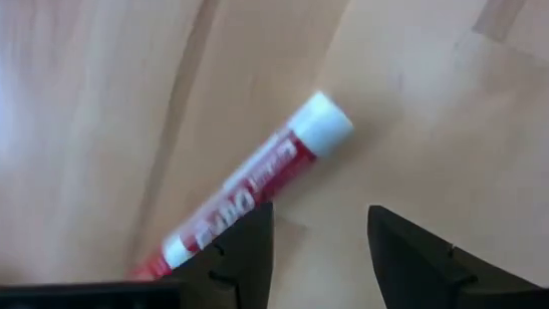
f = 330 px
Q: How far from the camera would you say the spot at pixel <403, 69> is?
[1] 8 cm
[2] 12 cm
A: 2
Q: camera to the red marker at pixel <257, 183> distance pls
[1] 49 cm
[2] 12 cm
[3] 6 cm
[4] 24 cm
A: 2
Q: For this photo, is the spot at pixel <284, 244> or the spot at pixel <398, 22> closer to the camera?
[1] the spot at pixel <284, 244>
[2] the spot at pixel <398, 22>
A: 2
